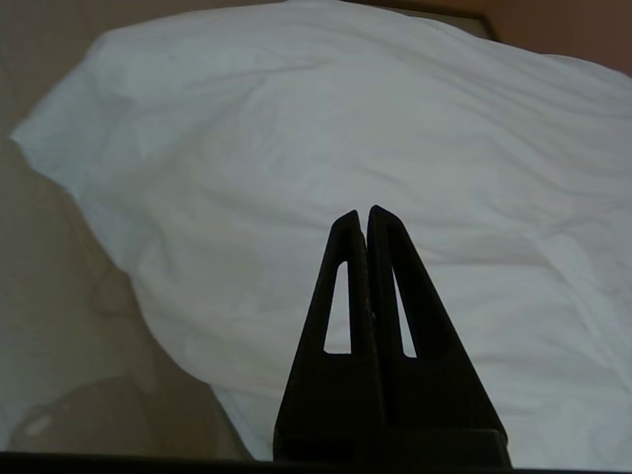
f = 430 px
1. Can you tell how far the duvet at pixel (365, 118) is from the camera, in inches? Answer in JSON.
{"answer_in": 19.6}
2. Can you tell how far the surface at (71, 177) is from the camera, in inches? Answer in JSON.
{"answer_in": 21.3}
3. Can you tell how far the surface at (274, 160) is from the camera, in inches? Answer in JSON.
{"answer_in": 17.6}
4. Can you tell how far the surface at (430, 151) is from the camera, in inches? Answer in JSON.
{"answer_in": 21.1}
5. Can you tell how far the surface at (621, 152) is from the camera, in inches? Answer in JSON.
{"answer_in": 39.9}
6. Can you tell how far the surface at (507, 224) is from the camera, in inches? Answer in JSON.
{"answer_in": 21.8}
